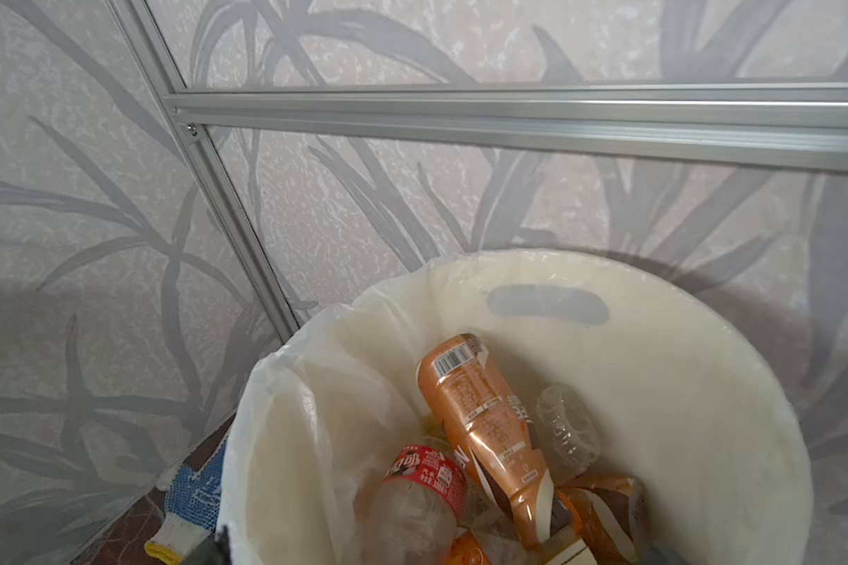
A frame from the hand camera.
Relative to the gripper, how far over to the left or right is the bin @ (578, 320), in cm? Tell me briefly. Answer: The left/right gap between the gripper fingers and the bin @ (578, 320) measures 11.1 cm right.
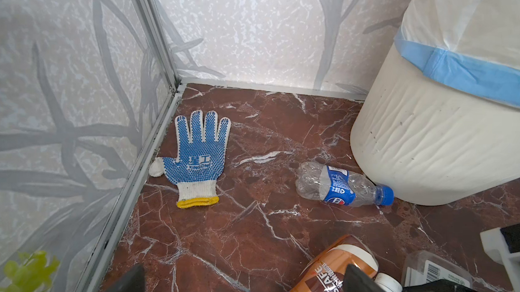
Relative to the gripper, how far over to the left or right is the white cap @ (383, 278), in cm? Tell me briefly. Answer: The left/right gap between the gripper fingers and the white cap @ (383, 278) measures 19.1 cm right.
